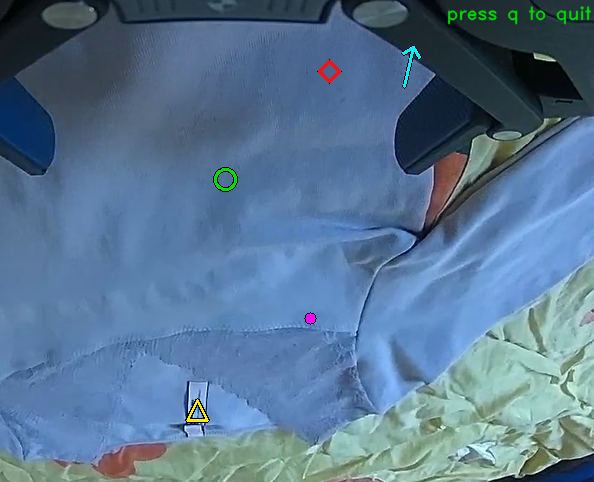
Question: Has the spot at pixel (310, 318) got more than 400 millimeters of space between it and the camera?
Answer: No.

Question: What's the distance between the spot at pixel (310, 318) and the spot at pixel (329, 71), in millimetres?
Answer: 143

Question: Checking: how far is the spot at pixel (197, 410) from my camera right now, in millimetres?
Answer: 345

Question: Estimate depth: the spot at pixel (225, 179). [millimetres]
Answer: 214

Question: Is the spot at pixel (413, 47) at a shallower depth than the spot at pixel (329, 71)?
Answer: Yes.

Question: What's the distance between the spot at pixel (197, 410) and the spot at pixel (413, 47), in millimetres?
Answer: 319

